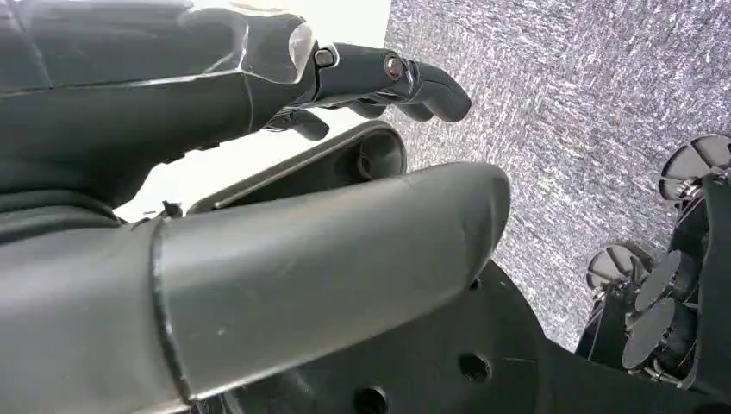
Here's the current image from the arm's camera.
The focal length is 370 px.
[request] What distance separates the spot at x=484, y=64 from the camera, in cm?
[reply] About 72.5 centimeters
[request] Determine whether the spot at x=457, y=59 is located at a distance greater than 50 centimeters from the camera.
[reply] Yes
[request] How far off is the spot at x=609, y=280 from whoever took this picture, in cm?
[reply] About 54.5 centimeters
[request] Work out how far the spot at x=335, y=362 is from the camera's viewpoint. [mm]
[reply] About 90 millimeters
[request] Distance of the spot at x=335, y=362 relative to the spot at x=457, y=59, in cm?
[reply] About 80.7 centimeters
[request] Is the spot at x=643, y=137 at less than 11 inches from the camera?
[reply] No
